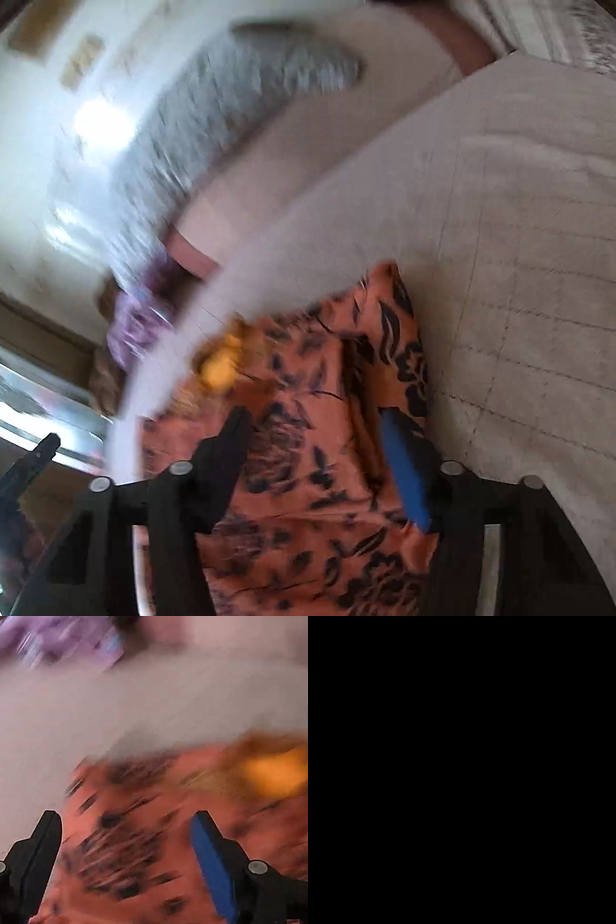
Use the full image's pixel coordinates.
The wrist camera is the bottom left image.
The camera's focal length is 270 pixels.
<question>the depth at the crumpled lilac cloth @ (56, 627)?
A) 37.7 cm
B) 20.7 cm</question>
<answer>A</answer>
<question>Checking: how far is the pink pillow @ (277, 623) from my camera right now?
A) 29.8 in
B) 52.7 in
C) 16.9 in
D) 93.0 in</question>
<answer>C</answer>
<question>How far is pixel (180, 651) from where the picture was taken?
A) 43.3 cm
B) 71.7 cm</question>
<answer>A</answer>
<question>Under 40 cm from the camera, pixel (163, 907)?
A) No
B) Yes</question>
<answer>B</answer>
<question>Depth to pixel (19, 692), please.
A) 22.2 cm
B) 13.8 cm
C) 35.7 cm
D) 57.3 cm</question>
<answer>C</answer>
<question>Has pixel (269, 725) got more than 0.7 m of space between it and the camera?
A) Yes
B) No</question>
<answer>B</answer>
